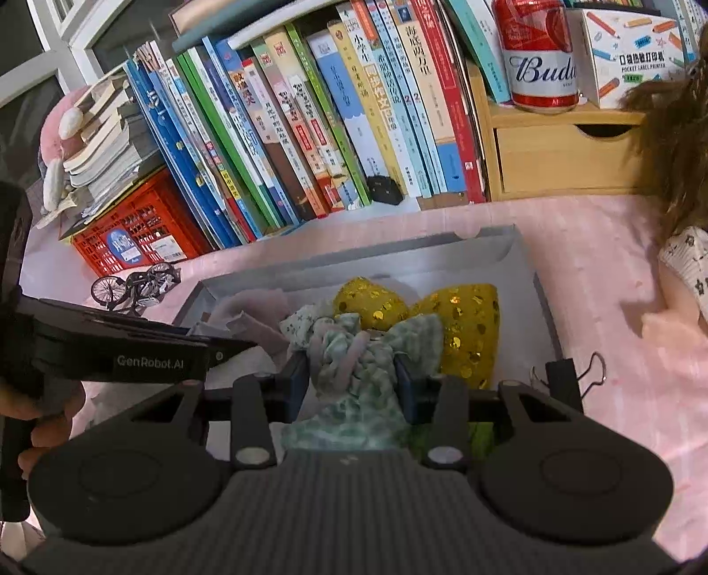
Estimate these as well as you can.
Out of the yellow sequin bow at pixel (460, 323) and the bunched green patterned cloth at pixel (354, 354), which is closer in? The bunched green patterned cloth is closest.
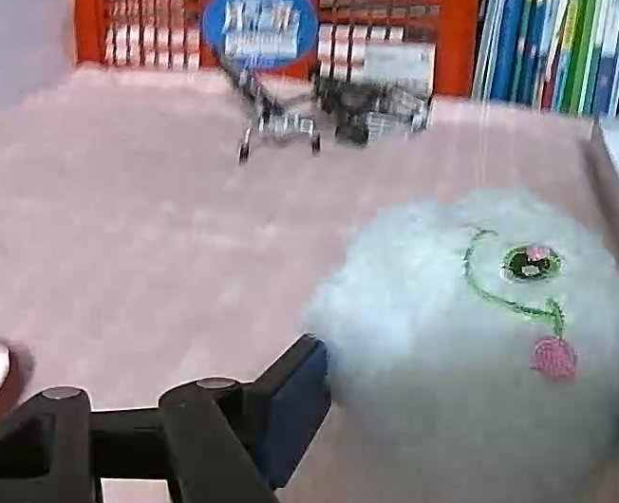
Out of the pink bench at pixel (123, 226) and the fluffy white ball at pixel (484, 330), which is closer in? The fluffy white ball is closest.
